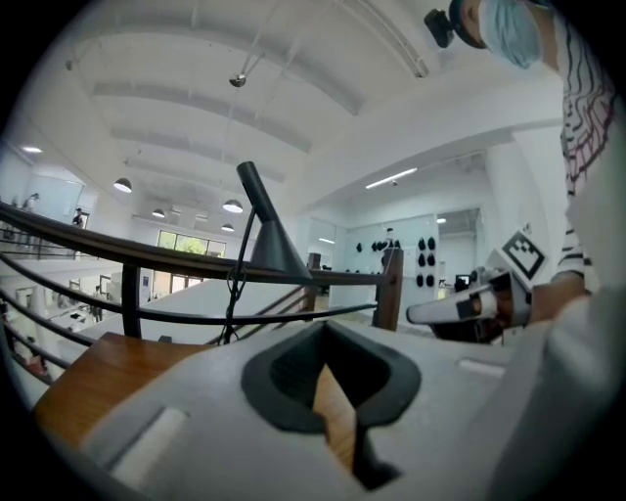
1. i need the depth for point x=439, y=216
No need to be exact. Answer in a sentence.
I'd estimate 3.0 meters.
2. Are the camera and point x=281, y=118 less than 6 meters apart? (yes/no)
Yes.
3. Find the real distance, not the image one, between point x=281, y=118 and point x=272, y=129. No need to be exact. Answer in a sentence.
The distance is about 0.4 meters.
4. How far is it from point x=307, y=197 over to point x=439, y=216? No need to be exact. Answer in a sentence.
My estimate is 3.2 meters.
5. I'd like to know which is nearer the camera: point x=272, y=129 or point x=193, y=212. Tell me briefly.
Point x=272, y=129, it seems.
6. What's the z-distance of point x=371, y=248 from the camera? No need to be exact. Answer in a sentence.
The camera is 4.2 meters from point x=371, y=248.
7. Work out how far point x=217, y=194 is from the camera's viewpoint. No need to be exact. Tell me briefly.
Somewhere near 4.9 meters.
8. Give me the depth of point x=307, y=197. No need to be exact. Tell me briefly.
Around 3.1 meters.
